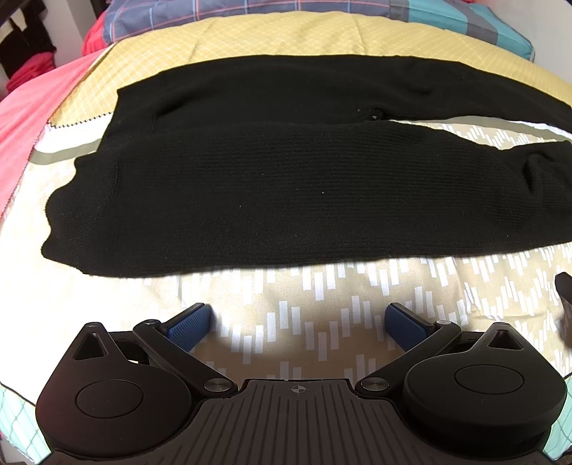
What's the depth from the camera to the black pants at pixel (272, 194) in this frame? Roughly 16.3 cm
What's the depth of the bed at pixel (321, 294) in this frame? Roughly 15.0 cm
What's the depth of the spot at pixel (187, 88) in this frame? Roughly 24.4 cm
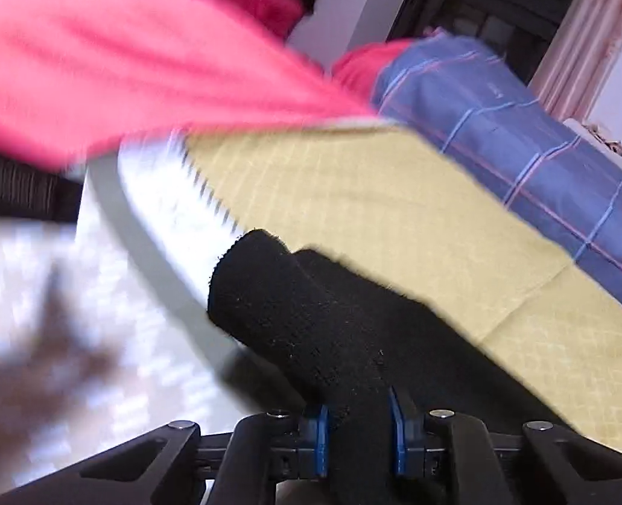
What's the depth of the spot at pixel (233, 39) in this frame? Roughly 44.7 cm
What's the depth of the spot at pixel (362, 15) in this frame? Roughly 169.7 cm
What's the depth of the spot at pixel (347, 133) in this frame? Roughly 40.5 cm
